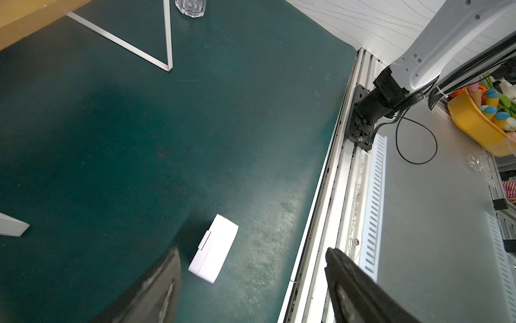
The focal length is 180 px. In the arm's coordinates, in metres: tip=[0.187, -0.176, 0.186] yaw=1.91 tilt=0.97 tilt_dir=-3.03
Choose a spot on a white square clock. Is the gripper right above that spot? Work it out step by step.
White square clock: pixel (215, 251)
Spot straight below the gripper: (221, 257)
Gap right in the image ≈ -0.007 m
Gap up in the image ≈ 0.005 m
Image right, in the arm's axes = (cos(yaw), sin(yaw)) = (cos(1.91), sin(1.91)) = (-0.333, 0.943)
Image up, in the arm's axes = (-sin(yaw), cos(yaw)) = (-0.943, -0.333)
Move = gap right × image right + gap up × image up = -0.007 × (-0.333, 0.943) + 0.005 × (-0.943, -0.333) = (-0.002, -0.008) m
Goal = tip + move = (0.187, -0.176) + (-0.002, -0.008) = (0.185, -0.184) m
Distance to move = √((-0.002)² + (-0.008)²) = 0.008 m
Lined up (within 0.02 m)? 0.008 < 0.02, so yes
